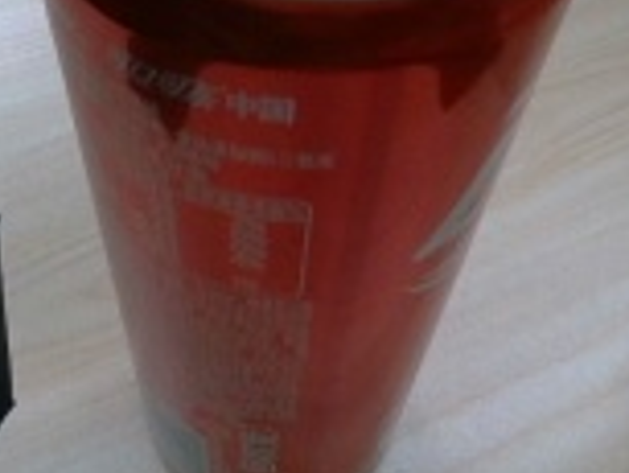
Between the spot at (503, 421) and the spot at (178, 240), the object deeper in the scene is the spot at (503, 421).
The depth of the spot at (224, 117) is 3.1 inches.
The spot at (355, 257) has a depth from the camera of 3.9 inches.
